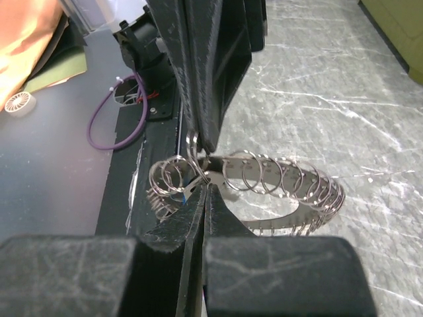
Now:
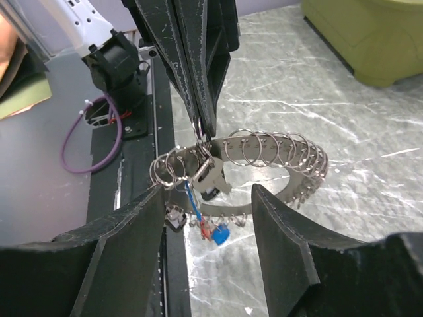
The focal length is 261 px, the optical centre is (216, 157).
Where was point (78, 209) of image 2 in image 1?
[97, 185]
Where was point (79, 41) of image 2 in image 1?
[111, 17]
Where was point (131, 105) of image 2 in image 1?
[160, 86]
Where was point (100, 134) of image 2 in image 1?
[127, 113]
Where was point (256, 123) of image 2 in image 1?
[286, 117]
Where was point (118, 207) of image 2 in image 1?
[134, 188]
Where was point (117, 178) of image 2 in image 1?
[137, 159]
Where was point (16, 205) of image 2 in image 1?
[43, 173]
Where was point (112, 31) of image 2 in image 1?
[145, 7]
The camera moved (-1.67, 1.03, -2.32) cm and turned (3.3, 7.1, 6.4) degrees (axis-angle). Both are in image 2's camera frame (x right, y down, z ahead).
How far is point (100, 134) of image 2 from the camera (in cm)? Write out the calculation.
Match in image 1: (127, 113)
Lens distortion: small
Without the rotation = (127, 113) rotated by (-3.3, -7.1, -6.4) degrees = (86, 139)
Shift in x = 86 − 100 = -14 px
Pixels from centre = 86 − 216 = -130 px
Depth = (focal length × move right − pixels from centre × move ahead) / shift = (261 × (-1.67) − (-130) × (-2.32)) / (-14) = (-435.87 − 301.6) / (-14) = -737.47 / (-14) = 52.7 cm
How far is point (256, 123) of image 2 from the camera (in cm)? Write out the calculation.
Match in image 1: (286, 117)
Lens distortion: small
Without the rotation = (286, 117) rotated by (-3.3, -7.1, -6.4) degrees = (248, 127)
Shift in x = 248 − 256 = -8 px, too small to triangulate
Depth ≈ 48.7 cm
